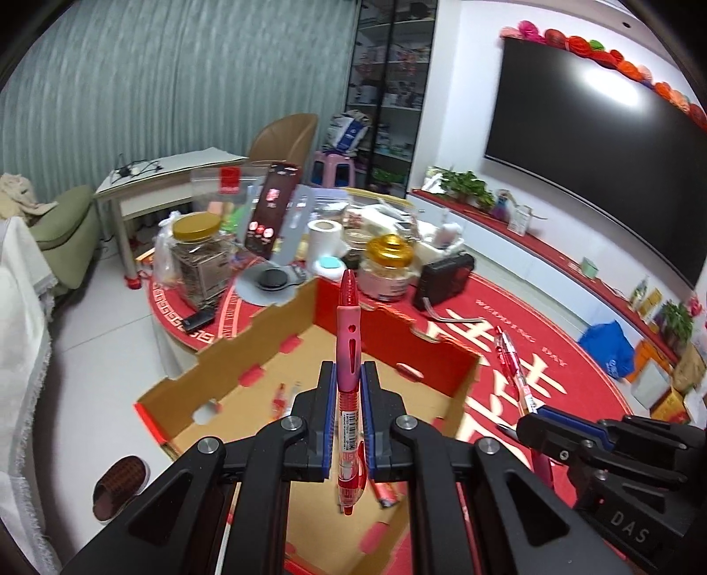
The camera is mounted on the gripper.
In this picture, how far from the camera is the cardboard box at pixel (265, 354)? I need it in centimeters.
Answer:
roughly 35.0 centimetres
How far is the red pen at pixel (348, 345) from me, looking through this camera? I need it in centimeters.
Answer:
roughly 12.0 centimetres
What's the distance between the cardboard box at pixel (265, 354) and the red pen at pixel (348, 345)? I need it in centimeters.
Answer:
roughly 26.0 centimetres
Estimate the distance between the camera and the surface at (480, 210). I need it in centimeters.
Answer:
roughly 181.5 centimetres
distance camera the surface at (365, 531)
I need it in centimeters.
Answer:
roughly 19.7 centimetres
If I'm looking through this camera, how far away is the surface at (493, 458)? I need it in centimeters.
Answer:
roughly 6.0 centimetres
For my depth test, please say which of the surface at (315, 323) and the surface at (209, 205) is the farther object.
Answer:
the surface at (209, 205)
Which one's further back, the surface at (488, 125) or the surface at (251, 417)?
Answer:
the surface at (488, 125)
